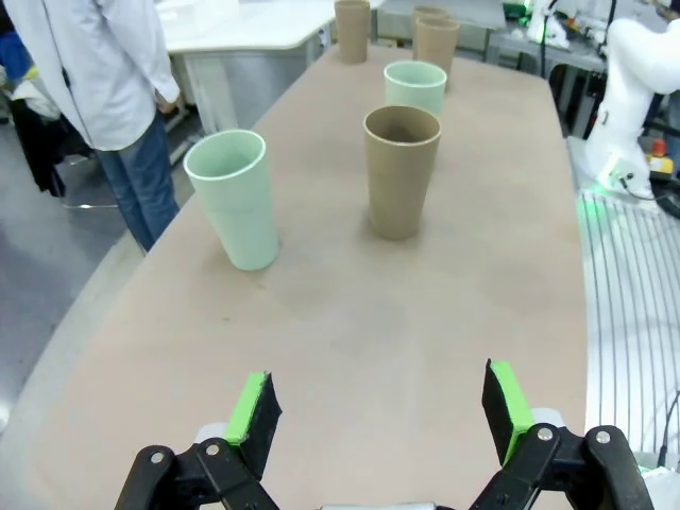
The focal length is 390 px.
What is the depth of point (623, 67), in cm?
59.2
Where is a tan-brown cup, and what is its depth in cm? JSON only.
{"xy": [400, 130], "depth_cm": 45.6}
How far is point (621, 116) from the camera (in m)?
0.664
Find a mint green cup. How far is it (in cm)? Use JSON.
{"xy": [249, 217], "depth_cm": 41.5}
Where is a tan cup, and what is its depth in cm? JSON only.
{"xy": [436, 32], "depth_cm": 64.9}
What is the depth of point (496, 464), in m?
0.326
